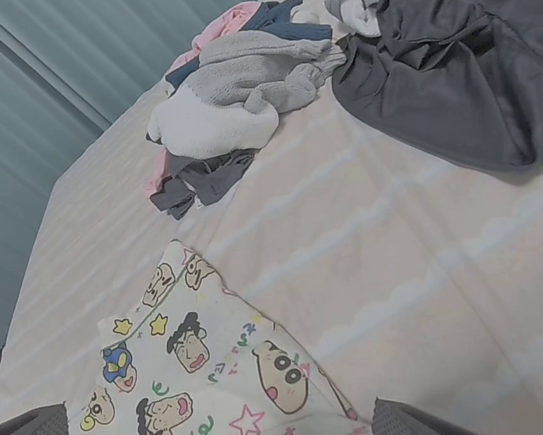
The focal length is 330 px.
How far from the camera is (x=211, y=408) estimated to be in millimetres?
212

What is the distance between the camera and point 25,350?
454 millimetres

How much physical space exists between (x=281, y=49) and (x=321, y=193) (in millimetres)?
213

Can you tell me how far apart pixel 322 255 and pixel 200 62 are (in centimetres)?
32.8

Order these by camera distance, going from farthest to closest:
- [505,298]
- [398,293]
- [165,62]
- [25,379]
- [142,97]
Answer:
[165,62], [142,97], [25,379], [398,293], [505,298]

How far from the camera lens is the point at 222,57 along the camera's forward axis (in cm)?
41.2

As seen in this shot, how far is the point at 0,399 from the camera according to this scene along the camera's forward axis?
40.2cm

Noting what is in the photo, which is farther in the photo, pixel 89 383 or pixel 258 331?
pixel 89 383

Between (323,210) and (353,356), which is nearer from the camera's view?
(353,356)

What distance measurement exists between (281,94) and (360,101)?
9.9 cm

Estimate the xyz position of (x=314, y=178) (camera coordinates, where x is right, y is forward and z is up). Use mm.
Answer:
(43, 325, 38)

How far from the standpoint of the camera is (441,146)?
0.849 feet

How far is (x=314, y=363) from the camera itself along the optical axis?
201 mm

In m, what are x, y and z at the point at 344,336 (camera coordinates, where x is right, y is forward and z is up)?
(0.050, 0.211, -0.078)

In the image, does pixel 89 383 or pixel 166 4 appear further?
pixel 166 4

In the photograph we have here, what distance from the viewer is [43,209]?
1376mm

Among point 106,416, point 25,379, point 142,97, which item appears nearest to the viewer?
point 106,416

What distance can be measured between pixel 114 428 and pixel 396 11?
51.9 centimetres

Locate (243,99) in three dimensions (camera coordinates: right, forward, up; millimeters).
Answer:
(-31, 390, 143)

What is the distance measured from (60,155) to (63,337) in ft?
3.922

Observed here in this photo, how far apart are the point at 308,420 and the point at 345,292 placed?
9.4cm

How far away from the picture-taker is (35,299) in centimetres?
55.7

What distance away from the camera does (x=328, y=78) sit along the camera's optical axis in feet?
1.396
